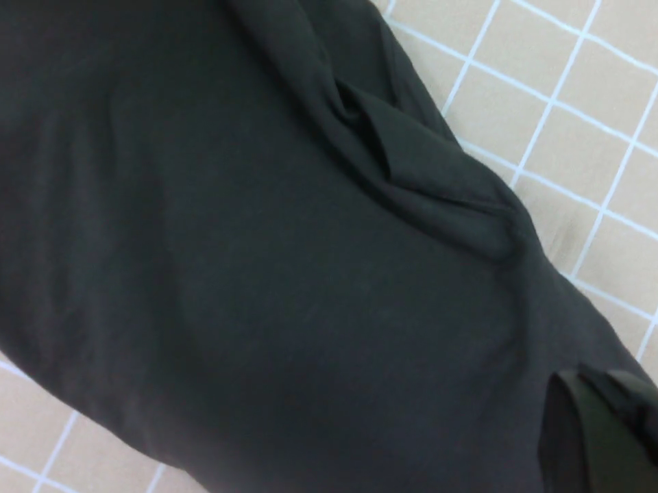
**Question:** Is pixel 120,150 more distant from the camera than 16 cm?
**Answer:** Yes

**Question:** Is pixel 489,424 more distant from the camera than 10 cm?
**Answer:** Yes

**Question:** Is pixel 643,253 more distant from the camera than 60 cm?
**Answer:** No

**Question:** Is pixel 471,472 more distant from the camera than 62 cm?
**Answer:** No

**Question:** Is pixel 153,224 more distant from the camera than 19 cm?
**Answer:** Yes

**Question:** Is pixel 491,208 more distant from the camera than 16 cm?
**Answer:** Yes

